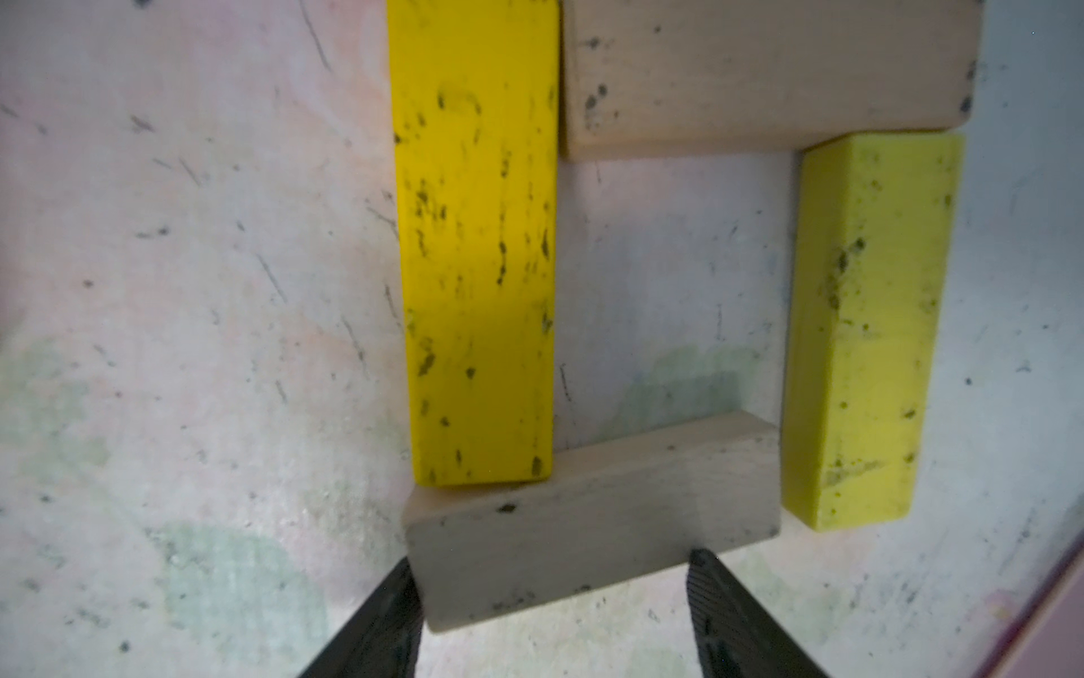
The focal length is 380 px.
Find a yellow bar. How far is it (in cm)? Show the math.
Location: (472, 60)
Opposite edges: (400, 242), (554, 242)
Apparent size = 554 - 400 = 154 px
True size: about 2.9 cm
Depth = focal length * true size / apparent size = 380 * 2.9 / 154 = 7.2 cm
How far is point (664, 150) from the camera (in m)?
0.081
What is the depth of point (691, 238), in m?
0.094
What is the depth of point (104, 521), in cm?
8.6
